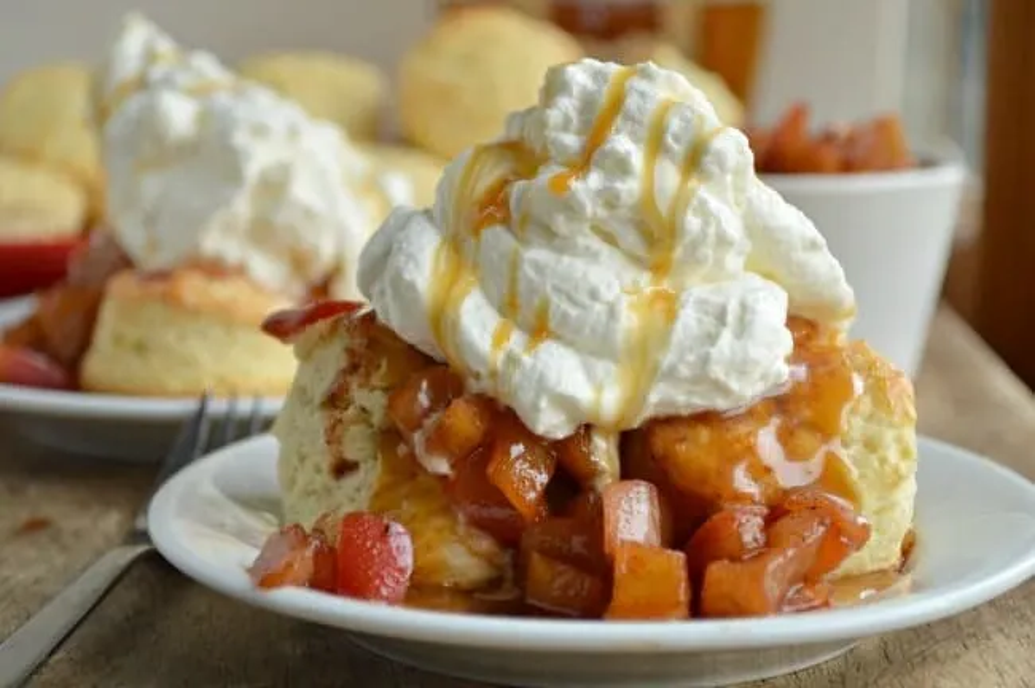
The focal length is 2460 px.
> What's the z-distance of the surface at (x=102, y=532) from the camera? Answer in cm. Leave out the unit.
43.7
> the depth at the golden brown biscuit crust seen at (x=185, y=338)? Answer in cm. Leave out the unit.
49.1
> If you stretched a string from the swirled whipped cream peak seen at (x=607, y=260) straight to the diced cooked apple seen at (x=521, y=469), how long would it be? Answer in cm. Leave out the unit.
3.2
> Not the pixel distance, the real one: how far is the golden brown biscuit crust seen at (x=185, y=338) from the surface at (x=102, y=532)? Answer in cm. Leave out the unit.
6.5
